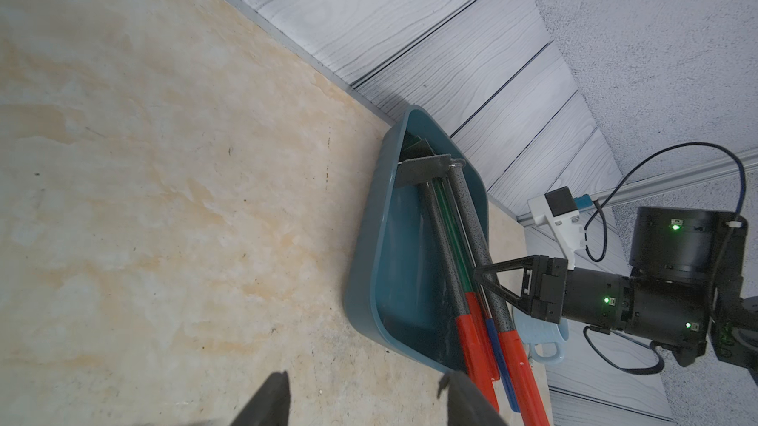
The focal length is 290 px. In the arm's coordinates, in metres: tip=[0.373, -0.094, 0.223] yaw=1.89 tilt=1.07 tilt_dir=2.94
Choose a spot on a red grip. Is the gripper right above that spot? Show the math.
Red grip: pixel (532, 411)
Going straight down, the gripper lands at: (192, 362)
Error right in the picture ≈ 0.330 m
Error up in the picture ≈ -0.054 m
Picture right, in the arm's axes = (cos(yaw), sin(yaw)) = (cos(1.89), sin(1.89)) = (-0.314, 0.949)
Picture up, in the arm's axes = (-sin(yaw), cos(yaw)) = (-0.949, -0.314)
Move = error right × picture right + error up × picture up = 0.330 × (-0.314, 0.949) + (-0.054) × (-0.949, -0.314) = (-0.052, 0.330) m
New position = tip + move = (0.373, -0.094) + (-0.052, 0.330) = (0.321, 0.236) m
Length of the move = √((-0.052)² + 0.330²) = 0.334 m
Lined up (within 0.02 m)? 0.334 ≥ 0.02, so no
